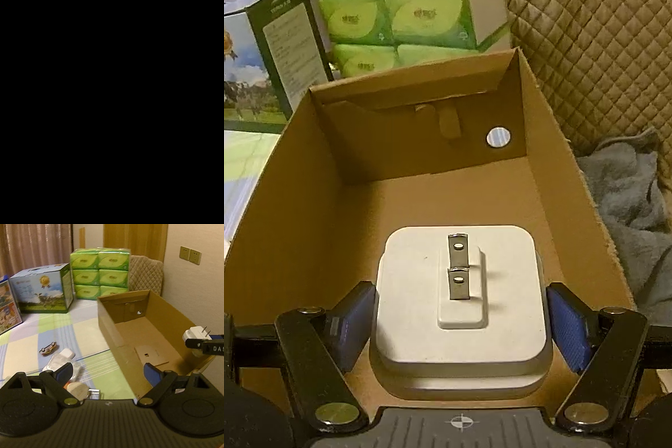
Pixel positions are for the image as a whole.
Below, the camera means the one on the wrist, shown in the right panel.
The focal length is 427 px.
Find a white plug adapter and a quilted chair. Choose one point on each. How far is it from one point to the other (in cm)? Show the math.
White plug adapter: at (460, 308), depth ≈ 11.4 cm
Quilted chair: at (599, 35), depth ≈ 68.2 cm
Difference across the image ≈ 38.6 cm
Depth difference = 68.2 - 11.4 = 56.8 cm
Total distance = √(difference across the image² + depth difference²) = √(38.6² + 56.8²) = 68.7 cm
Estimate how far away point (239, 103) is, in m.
0.579
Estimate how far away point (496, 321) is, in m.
0.113
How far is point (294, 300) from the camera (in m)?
0.297
